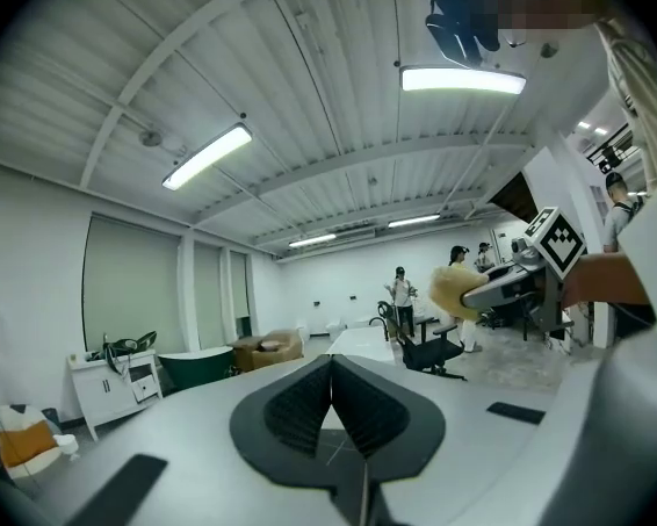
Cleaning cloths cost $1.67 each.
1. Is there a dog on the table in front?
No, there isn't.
2. Tell me which of the surface at [470, 339] and the surface at [428, 186] sits nearer to the lens.
The surface at [470, 339].
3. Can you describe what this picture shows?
It is a wide-angle view of a large white room with long ceiling lights, a pale table in front, furniture around the sides and several people in the background.
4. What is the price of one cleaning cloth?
One cleaning cloth costs $1.67.
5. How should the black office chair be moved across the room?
Push it gently by its backrest.
6. distance camera the surface at [462, 195]
303cm.
7. quick q: the point seen at [456, 293] farther from cam than the surface at [478, 209]? Reply YES or NO.
NO.
